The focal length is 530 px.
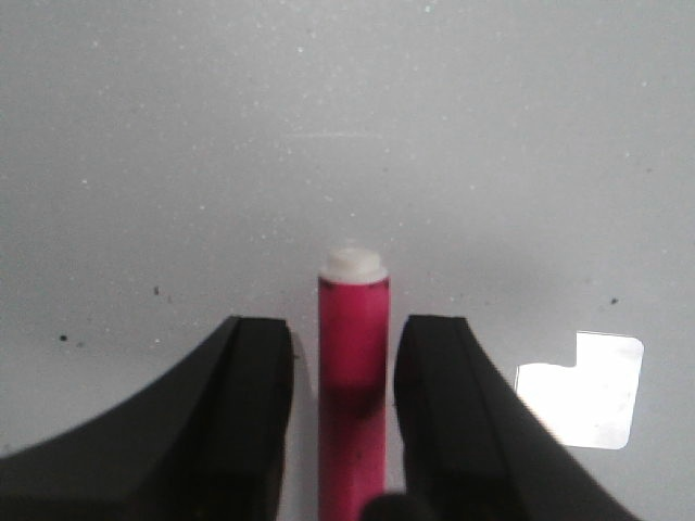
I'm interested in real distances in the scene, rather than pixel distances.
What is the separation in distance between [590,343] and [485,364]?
0.146 ft

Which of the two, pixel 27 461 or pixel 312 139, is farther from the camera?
pixel 312 139

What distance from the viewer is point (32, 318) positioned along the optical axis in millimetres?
133

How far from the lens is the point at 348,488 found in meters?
0.124

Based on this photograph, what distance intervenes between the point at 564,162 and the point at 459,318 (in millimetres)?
44

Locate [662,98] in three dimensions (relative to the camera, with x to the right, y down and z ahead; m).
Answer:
(0.070, -0.031, 0.120)

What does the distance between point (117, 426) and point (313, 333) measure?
2.41 inches

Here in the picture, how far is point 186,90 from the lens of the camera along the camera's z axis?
0.124 meters

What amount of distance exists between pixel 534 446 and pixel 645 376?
68 mm

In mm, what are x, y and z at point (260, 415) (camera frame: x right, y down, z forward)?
(-14, 27, 82)

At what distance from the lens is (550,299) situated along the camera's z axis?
5.00 inches

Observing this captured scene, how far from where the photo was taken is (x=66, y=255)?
130mm

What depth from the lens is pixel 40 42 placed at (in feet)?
0.408

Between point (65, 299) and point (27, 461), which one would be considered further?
point (65, 299)

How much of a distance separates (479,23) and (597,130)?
0.119 ft

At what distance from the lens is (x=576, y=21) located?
0.119 m

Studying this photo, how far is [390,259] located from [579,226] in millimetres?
44

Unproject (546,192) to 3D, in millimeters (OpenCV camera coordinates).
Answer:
(46, -10, 124)

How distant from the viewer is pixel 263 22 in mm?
122

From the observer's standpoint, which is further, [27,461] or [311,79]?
[311,79]

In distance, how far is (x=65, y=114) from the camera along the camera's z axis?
0.414 feet
